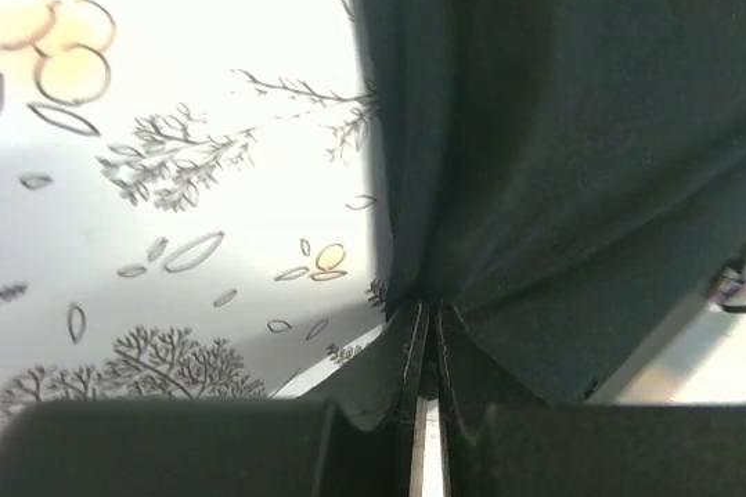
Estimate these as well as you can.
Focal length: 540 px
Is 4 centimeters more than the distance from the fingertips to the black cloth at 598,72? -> no
